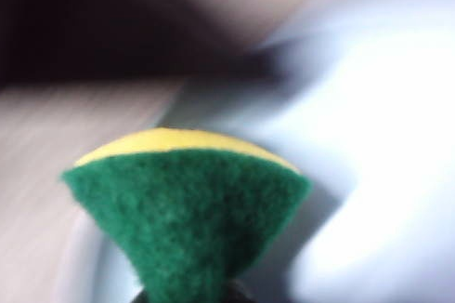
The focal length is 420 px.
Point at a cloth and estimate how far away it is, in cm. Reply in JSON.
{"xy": [189, 218], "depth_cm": 9.2}
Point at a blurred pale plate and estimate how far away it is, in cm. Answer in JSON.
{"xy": [388, 152], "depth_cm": 16.8}
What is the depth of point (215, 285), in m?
0.095
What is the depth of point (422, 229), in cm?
16.0
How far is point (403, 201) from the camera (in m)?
0.164
